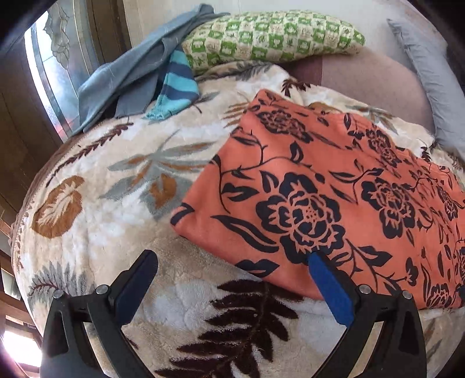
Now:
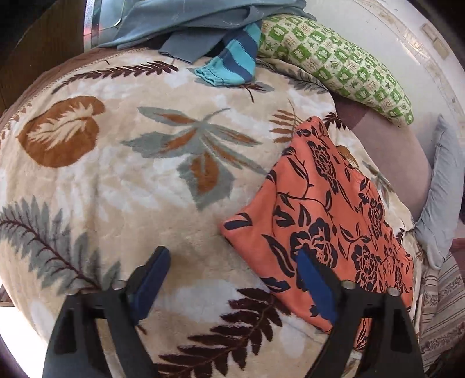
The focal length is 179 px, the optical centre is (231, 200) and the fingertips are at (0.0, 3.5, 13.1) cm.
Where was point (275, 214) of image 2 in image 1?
[225, 192]
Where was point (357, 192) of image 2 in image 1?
[345, 131]
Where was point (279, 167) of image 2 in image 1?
[224, 149]
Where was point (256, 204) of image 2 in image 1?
[195, 190]
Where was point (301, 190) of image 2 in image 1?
[256, 157]
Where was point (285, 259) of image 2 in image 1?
[254, 234]
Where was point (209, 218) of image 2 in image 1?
[165, 224]
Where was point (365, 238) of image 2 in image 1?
[375, 170]
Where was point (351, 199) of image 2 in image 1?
[338, 141]
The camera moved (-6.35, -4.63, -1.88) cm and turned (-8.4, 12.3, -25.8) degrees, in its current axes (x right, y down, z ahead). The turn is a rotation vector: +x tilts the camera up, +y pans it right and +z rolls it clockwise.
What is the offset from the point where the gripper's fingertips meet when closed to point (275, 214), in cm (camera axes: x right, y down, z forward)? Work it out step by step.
Same point in image 1: (225, 192)
Lens distortion: small
With the camera's turn undone = (225, 192) rotated by (8.4, -12.3, 25.8) degrees = (197, 155)
Shift in x = 197 - 275 = -78 px
Pixels from centre = 197 - 231 = -34 px
Depth = (focal length × move right - pixels from centre × move ahead) / shift = (179 × (-6.35) - (-34) × (-1.88)) / (-78) = (-1136.65 - 63.92) / (-78) = -1200.57 / (-78) = 15.4 cm
Right of the camera = (x - centre x) × depth / focal length = (275 - 231) × 15.4 / 179 = 3.8 cm
Down from the camera = (y - centre y) × depth / focal length = (214 - 200) × 15.4 / 179 = 1.2 cm
From the fingertips = (right, down, depth) - fingertips = (3.8, 1.2, 15.4) - (0.0, 3.5, 13.1) = (3.8, -2.3, 2.3) cm
Would closing now pinch that exact spot? no
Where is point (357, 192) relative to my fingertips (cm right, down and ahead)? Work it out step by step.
Same point in image 1: (345, 131)
Lens distortion: large, but it mostly cancels out here
With the camera's turn undone = (345, 131) rotated by (8.4, -12.3, 25.8) degrees = (323, 156)
Shift in y = 156 - 192 = -36 px
Pixels from centre = 156 - 200 = -44 px
Depth = (focal length × move down - pixels from centre × move ahead) / shift = (179 × (-4.63) - (-44) × (-1.88)) / (-36) = (-828.77 - 82.72) / (-36) = -911.49 / (-36) = 25.3 cm
Right of the camera ≈ 21.9 cm
Down from the camera ≈ -1.4 cm
From the fingertips = (right, down, depth) - fingertips = (21.9, -1.4, 25.3) - (0.0, 3.5, 13.1) = (21.9, -4.9, 12.2) cm
Would closing now pinch that exact spot? no
